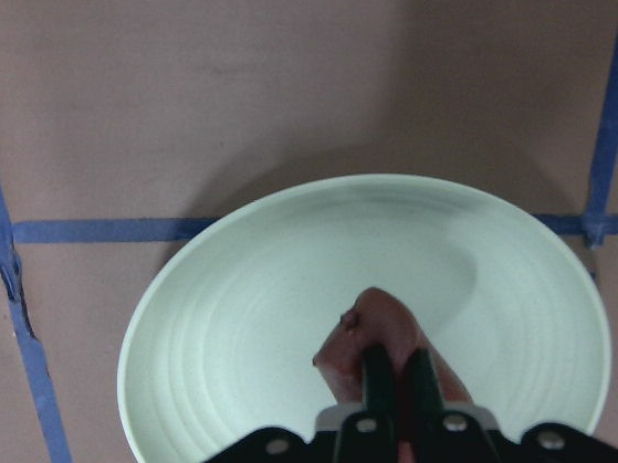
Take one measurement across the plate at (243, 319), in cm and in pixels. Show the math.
Real size: about 18.5 cm
Edges: (128, 329), (599, 295)
Size in pixels = sqrt((599 - 128)^2 + (329 - 295)^2) = 472 px
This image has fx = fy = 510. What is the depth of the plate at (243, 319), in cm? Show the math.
Depth = focal length * real size / size in pixels = 510 * 18.5 / 472 = 20.0 cm
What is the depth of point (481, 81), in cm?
19.0
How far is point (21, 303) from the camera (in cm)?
21.1
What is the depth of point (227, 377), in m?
0.222
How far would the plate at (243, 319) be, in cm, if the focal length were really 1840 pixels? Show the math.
Depth = focal length * real size / size in pixels = 1840 * 18.5 / 472 = 72.1 cm
